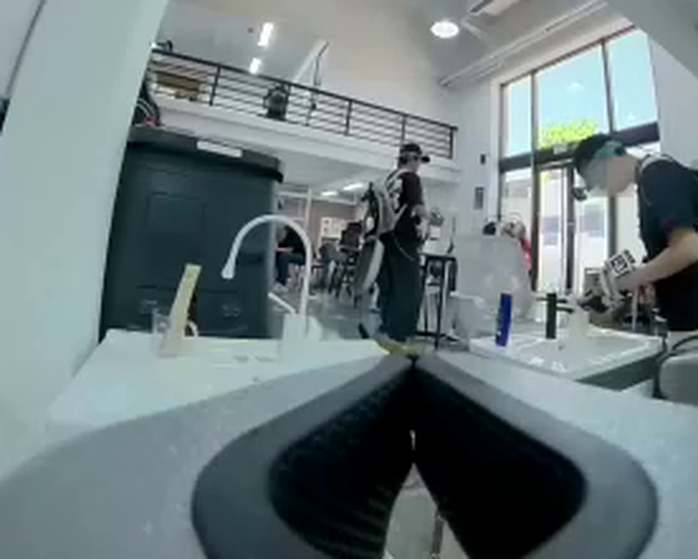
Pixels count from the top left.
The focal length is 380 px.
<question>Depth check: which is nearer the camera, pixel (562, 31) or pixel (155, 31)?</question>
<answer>pixel (155, 31)</answer>
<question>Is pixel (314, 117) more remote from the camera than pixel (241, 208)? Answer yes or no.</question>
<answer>yes</answer>
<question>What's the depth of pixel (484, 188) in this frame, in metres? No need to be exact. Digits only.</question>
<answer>6.5</answer>
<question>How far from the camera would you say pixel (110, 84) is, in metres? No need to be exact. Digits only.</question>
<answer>0.7</answer>
